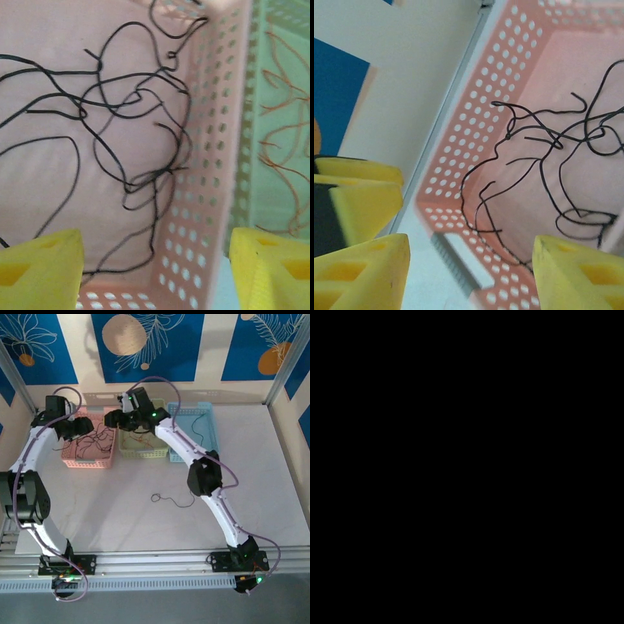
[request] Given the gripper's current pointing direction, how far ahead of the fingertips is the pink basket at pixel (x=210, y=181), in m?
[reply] 0.121 m.
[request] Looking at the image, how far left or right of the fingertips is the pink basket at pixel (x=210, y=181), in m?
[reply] Right 0.044 m.
